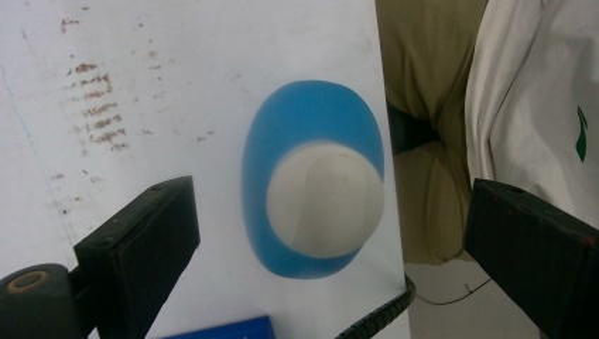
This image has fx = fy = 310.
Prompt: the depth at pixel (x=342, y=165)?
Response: 2.9 inches

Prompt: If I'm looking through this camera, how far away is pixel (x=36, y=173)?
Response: 10.2 inches

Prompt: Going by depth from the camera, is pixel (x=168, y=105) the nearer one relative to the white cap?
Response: No

